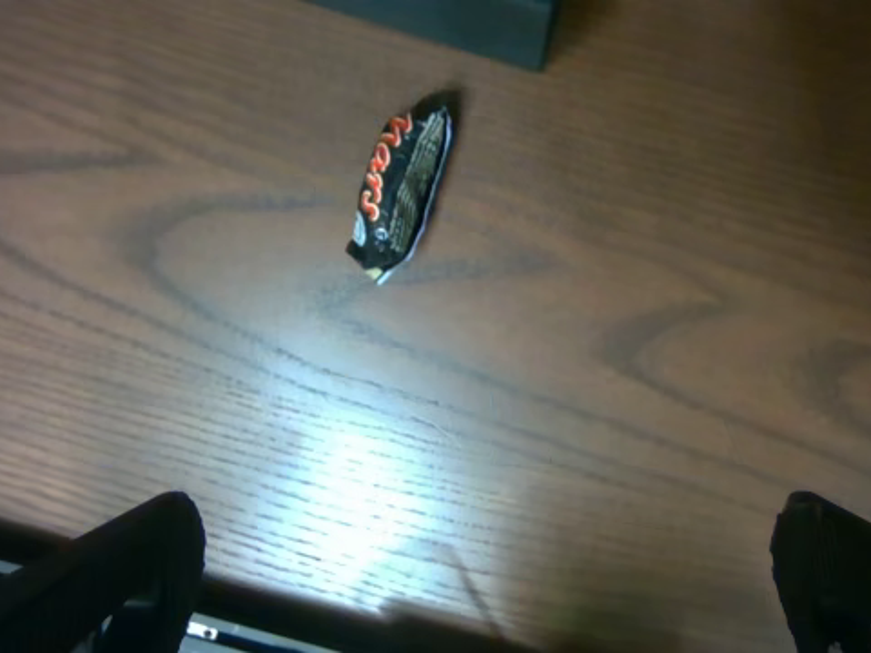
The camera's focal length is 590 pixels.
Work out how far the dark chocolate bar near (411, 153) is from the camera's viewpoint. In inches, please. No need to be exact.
Roughly 10 inches from the viewpoint.

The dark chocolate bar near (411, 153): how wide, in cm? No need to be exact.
Approximately 3 centimetres.

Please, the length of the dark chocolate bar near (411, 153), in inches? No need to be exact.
Probably 3 inches.

